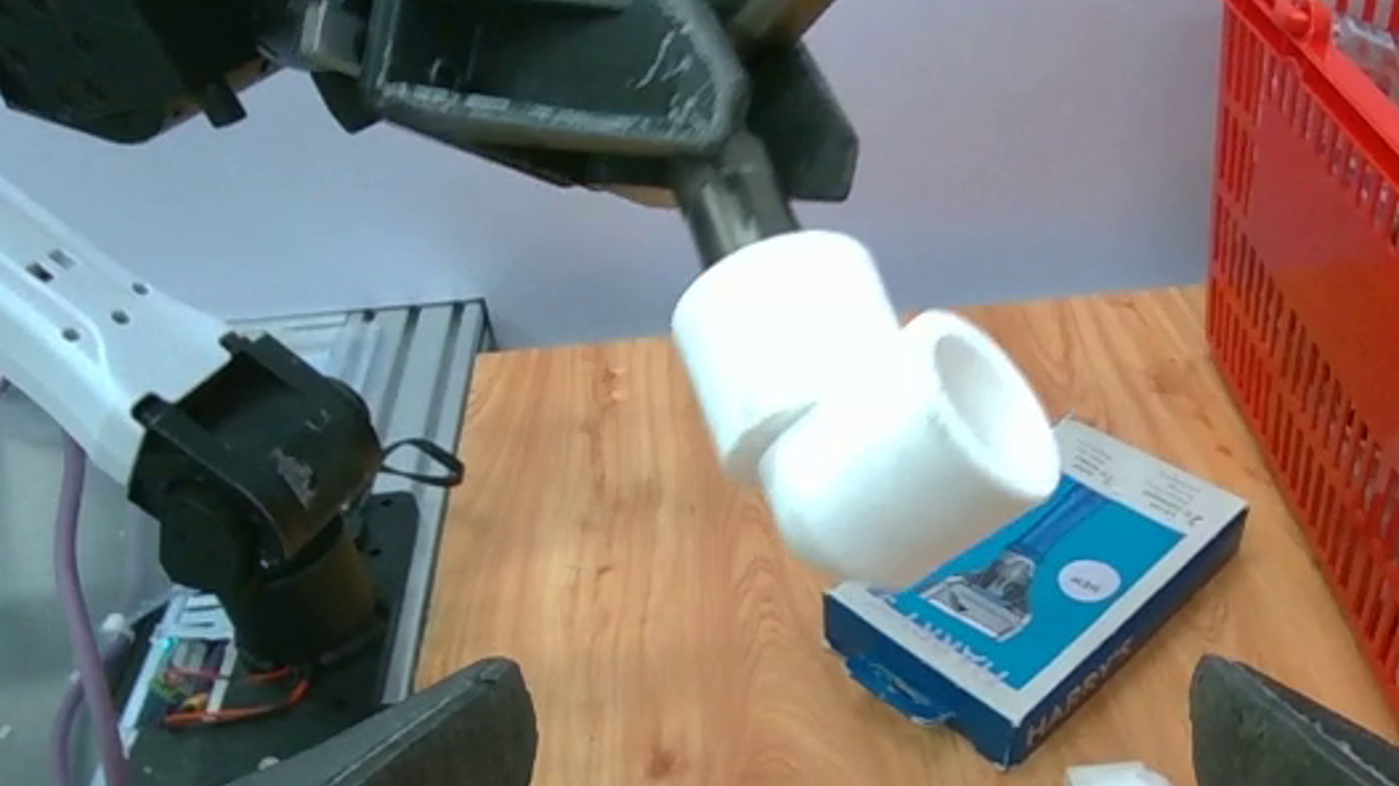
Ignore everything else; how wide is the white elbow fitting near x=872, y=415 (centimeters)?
4.4

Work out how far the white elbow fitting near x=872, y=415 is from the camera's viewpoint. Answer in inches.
6.4

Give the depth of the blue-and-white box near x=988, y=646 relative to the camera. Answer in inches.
19.8

